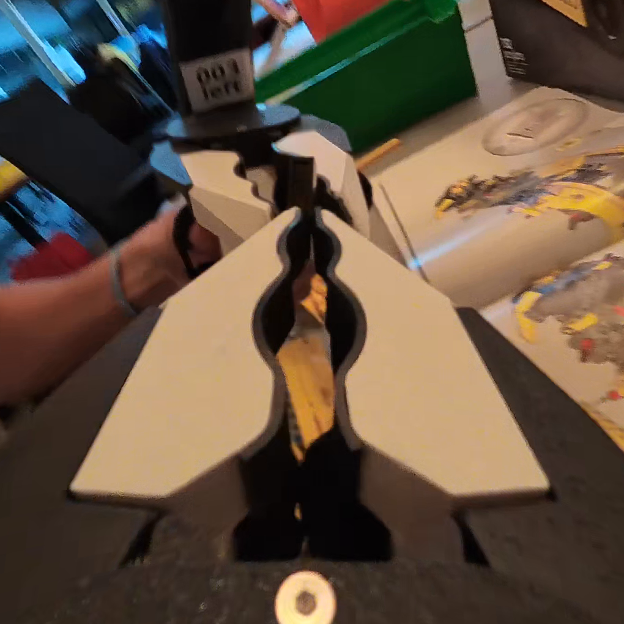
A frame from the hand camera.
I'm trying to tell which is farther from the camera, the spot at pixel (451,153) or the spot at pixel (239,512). The spot at pixel (451,153) sits farther back.
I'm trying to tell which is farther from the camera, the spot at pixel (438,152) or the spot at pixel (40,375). The spot at pixel (438,152) sits farther back.
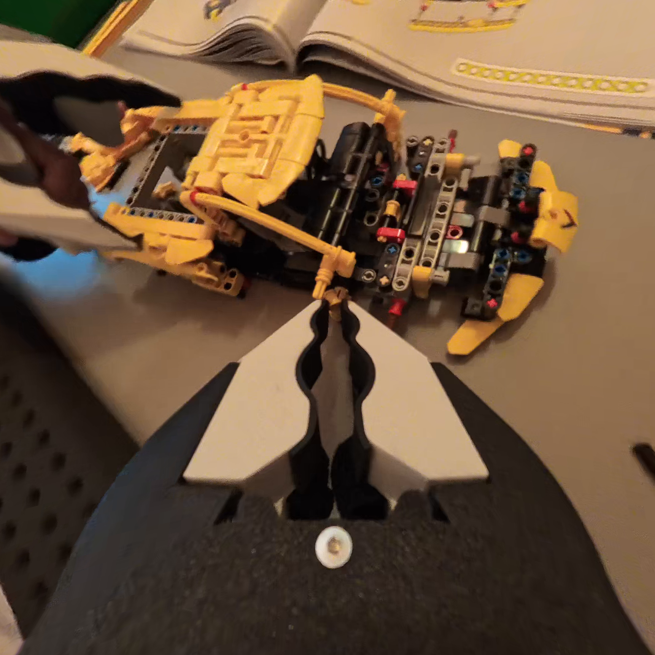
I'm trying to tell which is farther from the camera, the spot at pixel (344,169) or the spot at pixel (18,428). The spot at pixel (18,428) sits farther back.
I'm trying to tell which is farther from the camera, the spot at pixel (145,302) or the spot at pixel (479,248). The spot at pixel (145,302) sits farther back.
